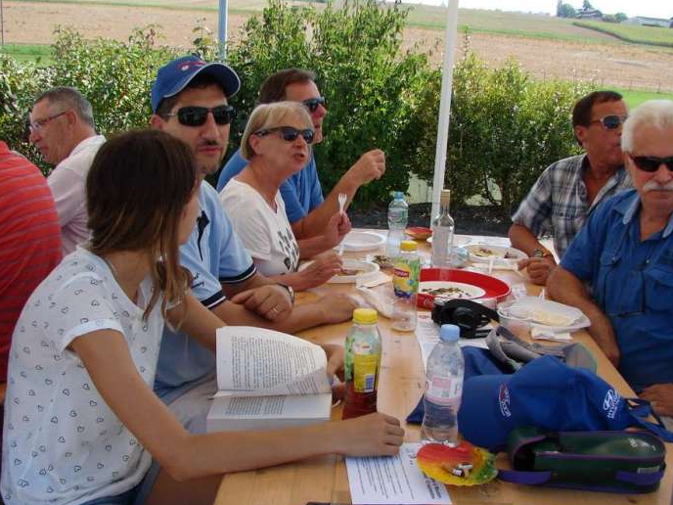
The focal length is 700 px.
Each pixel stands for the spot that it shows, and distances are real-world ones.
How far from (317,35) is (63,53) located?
102 inches

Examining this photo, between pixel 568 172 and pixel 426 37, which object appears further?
pixel 426 37

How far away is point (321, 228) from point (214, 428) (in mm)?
2269

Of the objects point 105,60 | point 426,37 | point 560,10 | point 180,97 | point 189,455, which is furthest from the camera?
point 560,10

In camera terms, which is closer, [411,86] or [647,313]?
[647,313]

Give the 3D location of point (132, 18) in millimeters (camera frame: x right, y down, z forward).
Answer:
(-3873, -4449, 13182)

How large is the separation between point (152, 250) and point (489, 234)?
606 centimetres

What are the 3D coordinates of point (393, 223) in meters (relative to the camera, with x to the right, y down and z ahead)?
(0.28, -0.14, 3.40)

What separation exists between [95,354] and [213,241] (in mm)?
974

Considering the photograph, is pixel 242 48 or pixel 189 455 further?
pixel 242 48

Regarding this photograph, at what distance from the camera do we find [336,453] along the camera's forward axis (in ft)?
4.74

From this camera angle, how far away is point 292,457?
1417 millimetres

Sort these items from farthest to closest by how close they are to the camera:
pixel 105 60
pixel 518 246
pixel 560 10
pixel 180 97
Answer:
pixel 560 10 > pixel 105 60 > pixel 518 246 > pixel 180 97

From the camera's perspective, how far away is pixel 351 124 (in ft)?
23.0

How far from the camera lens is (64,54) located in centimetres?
702

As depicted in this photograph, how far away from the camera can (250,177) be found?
9.96ft

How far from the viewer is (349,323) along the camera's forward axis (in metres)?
2.38

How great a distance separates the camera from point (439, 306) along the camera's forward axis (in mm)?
2362

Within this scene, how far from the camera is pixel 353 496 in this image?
131cm

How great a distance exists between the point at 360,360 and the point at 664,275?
1.47 metres

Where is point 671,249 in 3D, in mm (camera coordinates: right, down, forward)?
(1198, -12, 2507)

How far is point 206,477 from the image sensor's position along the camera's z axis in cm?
177

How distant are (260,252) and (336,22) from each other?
15.3ft
